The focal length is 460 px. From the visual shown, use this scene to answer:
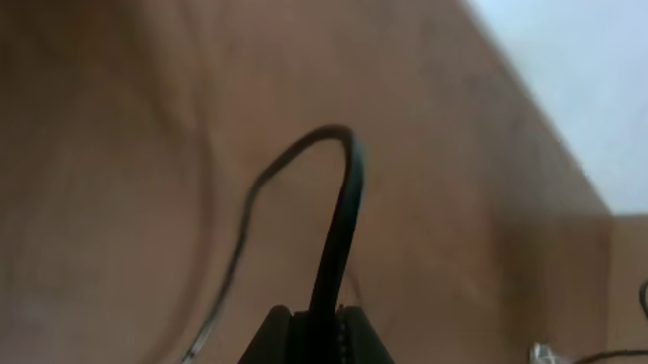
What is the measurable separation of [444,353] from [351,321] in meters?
0.467

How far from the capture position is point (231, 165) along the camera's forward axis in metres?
0.316

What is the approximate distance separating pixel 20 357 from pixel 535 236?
0.694 meters

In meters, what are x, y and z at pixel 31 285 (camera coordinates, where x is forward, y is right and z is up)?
(0.226, -0.147, -0.052)

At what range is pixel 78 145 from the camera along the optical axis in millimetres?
246

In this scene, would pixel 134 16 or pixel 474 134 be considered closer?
pixel 134 16

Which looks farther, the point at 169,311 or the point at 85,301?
the point at 169,311

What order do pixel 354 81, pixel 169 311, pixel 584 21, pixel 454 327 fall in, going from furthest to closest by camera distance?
pixel 584 21 > pixel 454 327 > pixel 354 81 > pixel 169 311

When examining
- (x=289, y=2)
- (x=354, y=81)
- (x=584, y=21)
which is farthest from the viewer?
(x=584, y=21)

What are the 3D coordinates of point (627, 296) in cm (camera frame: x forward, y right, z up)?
(94.3, 62.9, -23.7)

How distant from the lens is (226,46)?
1.047ft

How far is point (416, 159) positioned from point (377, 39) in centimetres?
13.2

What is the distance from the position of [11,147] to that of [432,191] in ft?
1.305

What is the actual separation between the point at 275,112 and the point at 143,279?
0.154 meters

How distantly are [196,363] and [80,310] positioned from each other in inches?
3.25

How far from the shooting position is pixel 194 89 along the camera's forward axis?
298 mm

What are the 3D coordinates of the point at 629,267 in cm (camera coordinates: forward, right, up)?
(96.1, 64.5, -18.0)

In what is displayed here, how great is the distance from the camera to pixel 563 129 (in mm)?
798

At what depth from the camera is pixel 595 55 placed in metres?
0.615

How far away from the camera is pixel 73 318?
0.239m

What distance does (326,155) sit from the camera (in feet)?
1.265

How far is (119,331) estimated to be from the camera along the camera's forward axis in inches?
10.07

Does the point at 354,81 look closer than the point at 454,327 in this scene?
Yes
